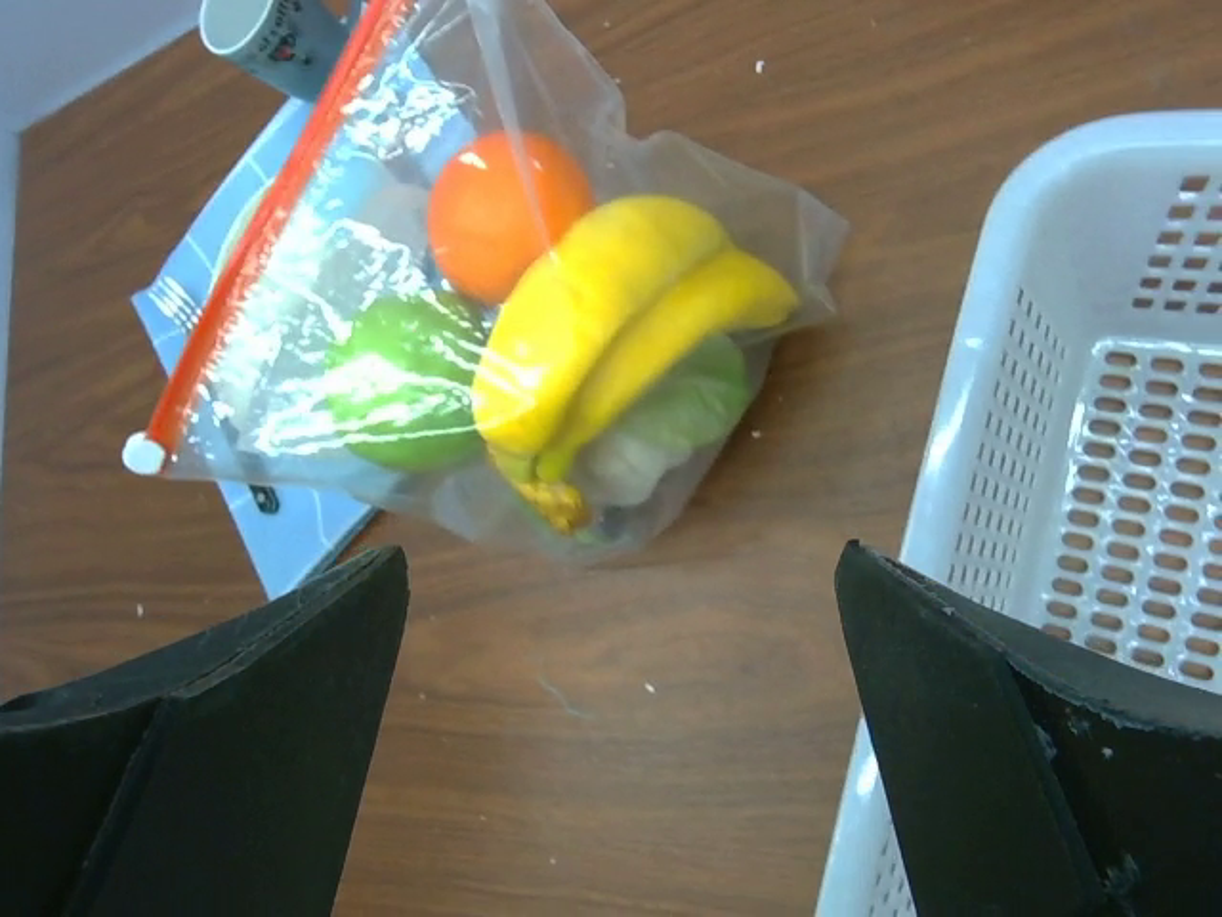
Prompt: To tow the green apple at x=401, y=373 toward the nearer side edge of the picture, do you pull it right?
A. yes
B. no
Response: B

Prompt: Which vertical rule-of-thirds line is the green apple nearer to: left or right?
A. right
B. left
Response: B

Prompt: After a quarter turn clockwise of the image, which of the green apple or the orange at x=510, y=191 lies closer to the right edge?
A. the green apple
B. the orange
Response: B

